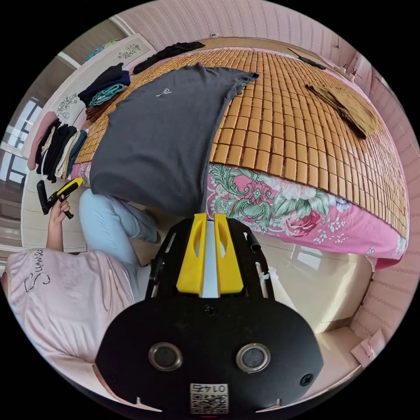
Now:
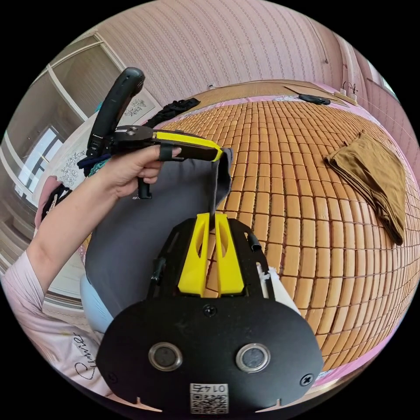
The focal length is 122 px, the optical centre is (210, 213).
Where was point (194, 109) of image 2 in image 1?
[200, 49]
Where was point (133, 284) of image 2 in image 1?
[169, 134]
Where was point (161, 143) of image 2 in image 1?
moved
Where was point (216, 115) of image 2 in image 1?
[226, 54]
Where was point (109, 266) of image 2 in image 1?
[133, 140]
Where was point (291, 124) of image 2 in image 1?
[286, 68]
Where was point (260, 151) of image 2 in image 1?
[264, 74]
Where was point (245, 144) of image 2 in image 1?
[253, 69]
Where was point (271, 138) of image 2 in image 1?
[271, 71]
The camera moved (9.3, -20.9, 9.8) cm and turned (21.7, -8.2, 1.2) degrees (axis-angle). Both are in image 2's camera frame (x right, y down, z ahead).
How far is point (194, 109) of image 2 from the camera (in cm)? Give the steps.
In image 1: (200, 49)
Lens distortion: too large to triangulate
Depth ≈ 63.5 cm
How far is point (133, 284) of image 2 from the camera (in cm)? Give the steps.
In image 1: (169, 134)
Lens distortion: too large to triangulate
Depth ≈ 18.5 cm
